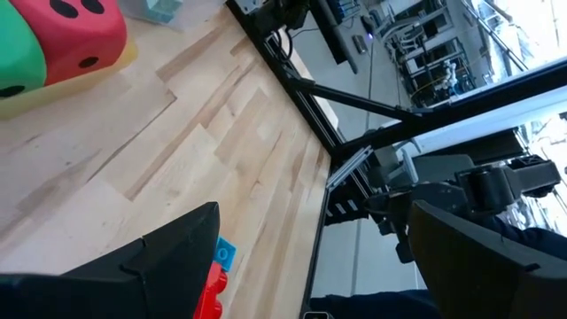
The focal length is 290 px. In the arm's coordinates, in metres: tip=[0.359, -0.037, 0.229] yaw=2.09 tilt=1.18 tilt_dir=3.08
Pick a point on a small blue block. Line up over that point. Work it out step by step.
Small blue block: pixel (225, 253)
Going straight down, the gripper lands at: (65, 275)
Offset right in the image: about 0.151 m
Offset up in the image: about 0.043 m
Image right, in the arm's axes = (cos(yaw), sin(yaw)) = (cos(2.09), sin(2.09)) = (-0.496, 0.868)
Image up, in the arm's axes = (-sin(yaw), cos(yaw)) = (-0.868, -0.496)
Move = offset right * image right + offset up * image up = 0.151 * (-0.496, 0.868) + 0.043 * (-0.868, -0.496) = (-0.112, 0.110) m
Goal = tip + move = (0.359, -0.037) + (-0.112, 0.110) = (0.247, 0.073) m
Length of the move = sqrt((-0.112)^2 + 0.110^2) = 0.157 m
Lined up to begin with (within 0.02 m)? 0.157 >= 0.02, so no
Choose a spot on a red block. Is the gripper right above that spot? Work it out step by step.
Red block: pixel (77, 26)
Going straight down, the gripper lands at: (65, 275)
Offset right in the image: about -0.080 m (measured in the arm's xy plane; from this camera angle, the point appears right of the landing spot)
Offset up in the image: about 0.161 m
Image right, in the arm's axes = (cos(yaw), sin(yaw)) = (cos(2.09), sin(2.09)) = (-0.496, 0.868)
Image up, in the arm's axes = (-sin(yaw), cos(yaw)) = (-0.868, -0.496)
Move = offset right * image right + offset up * image up = -0.080 * (-0.496, 0.868) + 0.161 * (-0.868, -0.496) = (-0.100, -0.149) m
Goal = tip + move = (0.359, -0.037) + (-0.100, -0.149) = (0.259, -0.186) m
Length of the move = sqrt((-0.100)^2 + (-0.149)^2) = 0.179 m
Lined up (within 0.02 m)? 0.179 >= 0.02, so no
